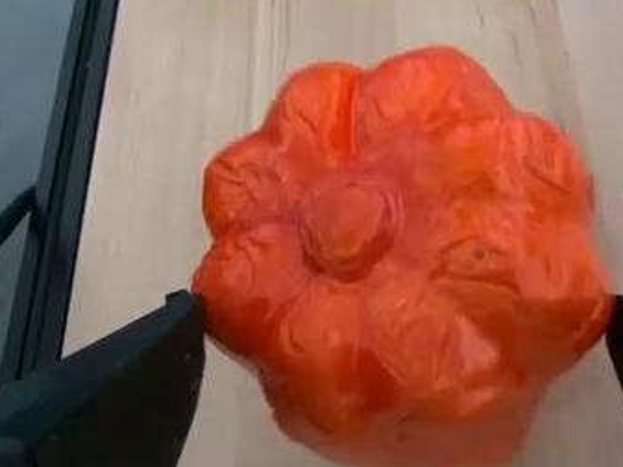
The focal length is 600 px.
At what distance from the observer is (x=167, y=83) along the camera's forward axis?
202 mm

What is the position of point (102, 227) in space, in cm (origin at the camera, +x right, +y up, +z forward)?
(-6.3, 0.2, 18.9)

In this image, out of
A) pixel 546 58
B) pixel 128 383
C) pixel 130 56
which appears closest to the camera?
pixel 128 383

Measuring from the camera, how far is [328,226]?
0.092 meters

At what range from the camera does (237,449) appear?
0.148m

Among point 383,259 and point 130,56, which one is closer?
point 383,259

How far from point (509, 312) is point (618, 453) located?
0.196 feet

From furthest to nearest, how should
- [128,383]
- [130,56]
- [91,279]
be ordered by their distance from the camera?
[130,56]
[91,279]
[128,383]

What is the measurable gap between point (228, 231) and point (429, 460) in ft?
0.168

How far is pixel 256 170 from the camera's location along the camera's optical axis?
0.348 ft

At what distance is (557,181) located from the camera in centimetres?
8.9

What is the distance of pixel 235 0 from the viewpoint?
0.205 metres

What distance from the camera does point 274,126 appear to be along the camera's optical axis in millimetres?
108

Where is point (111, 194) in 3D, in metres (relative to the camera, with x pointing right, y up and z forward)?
(-0.062, 0.012, 0.192)

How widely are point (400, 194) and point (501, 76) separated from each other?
0.085 metres

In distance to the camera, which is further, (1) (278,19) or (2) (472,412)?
(1) (278,19)

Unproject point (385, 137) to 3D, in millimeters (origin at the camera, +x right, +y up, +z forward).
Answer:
(12, 16, 98)

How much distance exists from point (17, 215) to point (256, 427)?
105 millimetres

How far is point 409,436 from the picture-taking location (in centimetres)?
9.0

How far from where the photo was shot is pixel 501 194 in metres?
0.088

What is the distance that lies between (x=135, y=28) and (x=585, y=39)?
0.499 ft

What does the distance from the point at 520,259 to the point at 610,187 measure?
0.071m
